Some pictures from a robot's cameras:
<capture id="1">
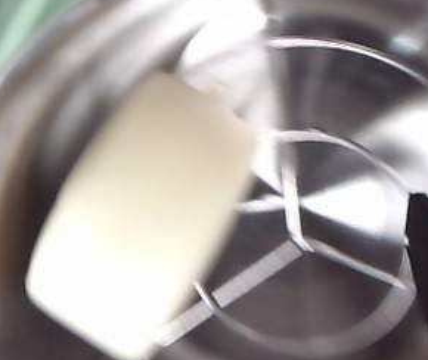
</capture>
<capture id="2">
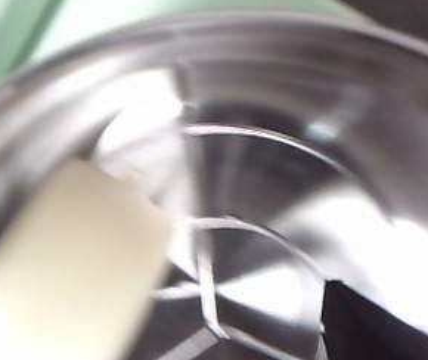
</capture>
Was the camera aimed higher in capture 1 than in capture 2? no
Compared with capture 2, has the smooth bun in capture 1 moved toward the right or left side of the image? right
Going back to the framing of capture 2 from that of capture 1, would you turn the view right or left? right
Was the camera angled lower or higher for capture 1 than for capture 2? lower
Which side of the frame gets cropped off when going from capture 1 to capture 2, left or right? left
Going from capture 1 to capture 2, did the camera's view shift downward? no
